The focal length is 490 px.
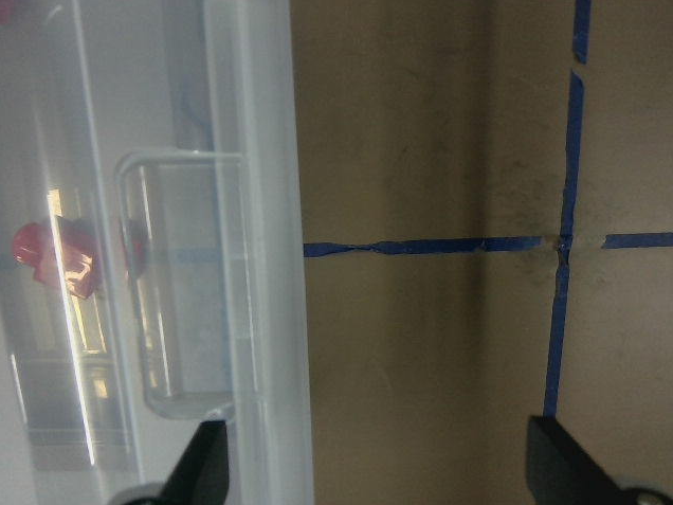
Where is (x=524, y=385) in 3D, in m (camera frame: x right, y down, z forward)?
(0.142, 0.101, 0.368)

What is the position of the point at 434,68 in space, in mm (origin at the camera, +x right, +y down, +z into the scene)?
(63, -119, 313)

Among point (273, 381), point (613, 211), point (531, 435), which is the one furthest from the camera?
point (613, 211)

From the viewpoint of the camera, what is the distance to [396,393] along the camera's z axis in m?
0.367

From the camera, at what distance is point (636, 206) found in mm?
338

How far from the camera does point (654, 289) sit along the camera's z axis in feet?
1.159

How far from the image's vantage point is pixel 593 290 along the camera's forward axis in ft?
1.155

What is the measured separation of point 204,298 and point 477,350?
19.9cm

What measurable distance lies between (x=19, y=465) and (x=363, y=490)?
25.5cm

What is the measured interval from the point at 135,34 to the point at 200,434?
251mm

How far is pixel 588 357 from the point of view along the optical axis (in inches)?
14.34

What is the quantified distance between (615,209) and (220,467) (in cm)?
31.6

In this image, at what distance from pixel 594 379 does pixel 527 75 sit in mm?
229

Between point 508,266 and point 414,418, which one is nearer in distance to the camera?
point 508,266

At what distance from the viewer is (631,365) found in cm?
36.7

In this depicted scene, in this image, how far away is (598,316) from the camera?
0.357 m

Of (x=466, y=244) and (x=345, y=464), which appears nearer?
(x=466, y=244)

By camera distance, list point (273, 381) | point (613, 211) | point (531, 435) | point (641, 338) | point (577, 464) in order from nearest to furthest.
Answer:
point (577, 464)
point (531, 435)
point (273, 381)
point (613, 211)
point (641, 338)

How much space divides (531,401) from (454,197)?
0.170 metres

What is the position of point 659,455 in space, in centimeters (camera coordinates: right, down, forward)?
(25.9, 16.3, 38.7)

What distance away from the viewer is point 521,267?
0.346 metres

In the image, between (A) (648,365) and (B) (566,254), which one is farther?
(A) (648,365)

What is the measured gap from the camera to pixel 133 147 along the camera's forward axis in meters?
0.302
